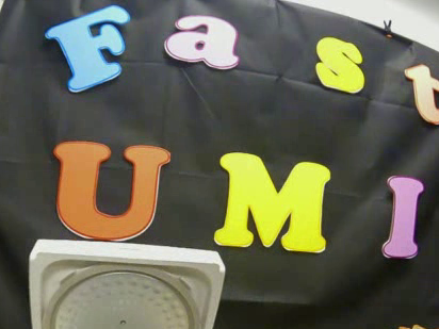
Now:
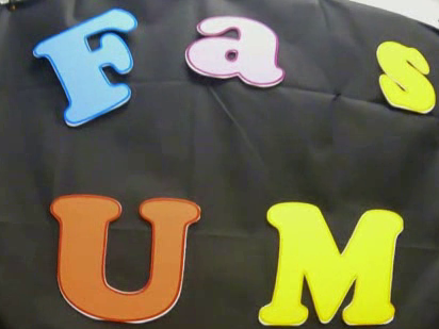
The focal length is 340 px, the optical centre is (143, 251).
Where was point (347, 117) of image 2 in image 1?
[287, 93]
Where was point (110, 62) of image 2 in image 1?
[106, 46]
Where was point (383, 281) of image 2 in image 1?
[313, 217]
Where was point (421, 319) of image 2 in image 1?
[350, 252]
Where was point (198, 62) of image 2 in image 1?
[174, 49]
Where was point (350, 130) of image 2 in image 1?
[288, 103]
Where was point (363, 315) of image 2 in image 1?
[299, 243]
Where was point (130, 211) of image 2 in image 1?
[117, 154]
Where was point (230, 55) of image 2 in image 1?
[198, 45]
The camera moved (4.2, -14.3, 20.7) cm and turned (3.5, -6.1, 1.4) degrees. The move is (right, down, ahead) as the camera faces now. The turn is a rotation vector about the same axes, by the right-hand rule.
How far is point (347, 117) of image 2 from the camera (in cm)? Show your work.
In image 1: (287, 93)
Lens distortion: too large to triangulate
Depth by eye ≈ 58.4 cm
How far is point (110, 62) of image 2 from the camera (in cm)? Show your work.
In image 1: (106, 46)
Lens distortion: too large to triangulate
Depth by eye ≈ 65.6 cm
